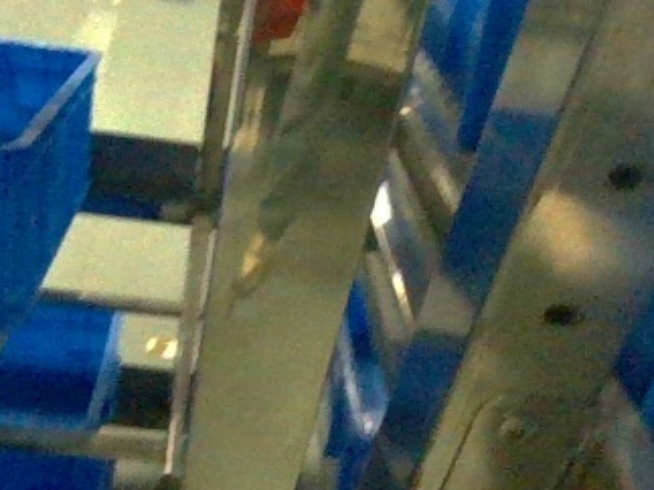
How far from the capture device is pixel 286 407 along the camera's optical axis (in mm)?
239

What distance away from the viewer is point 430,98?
2.179 feet

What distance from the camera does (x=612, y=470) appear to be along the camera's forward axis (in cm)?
28.0

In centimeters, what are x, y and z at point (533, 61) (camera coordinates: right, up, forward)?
(5.9, 5.2, 23.9)

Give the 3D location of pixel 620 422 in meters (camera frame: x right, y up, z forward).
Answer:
(0.102, -0.062, 0.295)

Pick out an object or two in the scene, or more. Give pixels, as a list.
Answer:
- shiny upright shelf post (288, 229)

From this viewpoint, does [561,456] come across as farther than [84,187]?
No

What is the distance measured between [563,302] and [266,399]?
0.10 meters

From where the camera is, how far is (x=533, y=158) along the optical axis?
9.29 inches

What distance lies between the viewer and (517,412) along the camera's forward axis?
29.1 centimetres

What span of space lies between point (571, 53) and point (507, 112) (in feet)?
0.12

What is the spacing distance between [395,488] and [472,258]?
0.11 metres

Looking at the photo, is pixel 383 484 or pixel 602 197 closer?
pixel 602 197

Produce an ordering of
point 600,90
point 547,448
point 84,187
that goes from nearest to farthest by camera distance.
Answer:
point 600,90
point 547,448
point 84,187

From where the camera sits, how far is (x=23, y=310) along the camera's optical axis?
0.66m

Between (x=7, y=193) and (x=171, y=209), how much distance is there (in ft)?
1.47

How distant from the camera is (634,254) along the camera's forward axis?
252 mm

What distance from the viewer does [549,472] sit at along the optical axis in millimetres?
306
